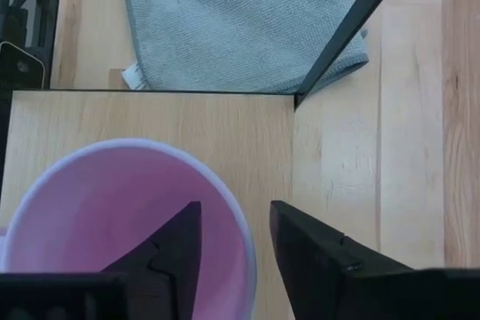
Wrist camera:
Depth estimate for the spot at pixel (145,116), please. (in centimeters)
19.1 centimeters
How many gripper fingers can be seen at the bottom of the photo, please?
There are two gripper fingers visible.
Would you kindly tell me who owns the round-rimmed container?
I'm sorry, but the photo can't show who owns the container.
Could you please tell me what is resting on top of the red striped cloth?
The cloth is actually a plain grey-blue, not red and striped.
